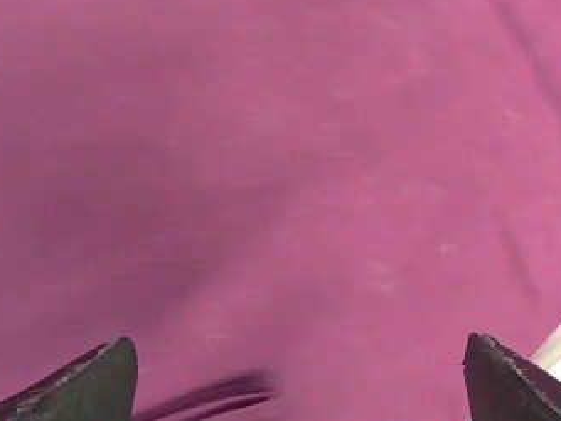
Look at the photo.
- distance camera to the small wrinkle at pixel (201, 405) (m): 0.224
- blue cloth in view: N
- the cloth at pixel (293, 81) observed depth (m): 0.203
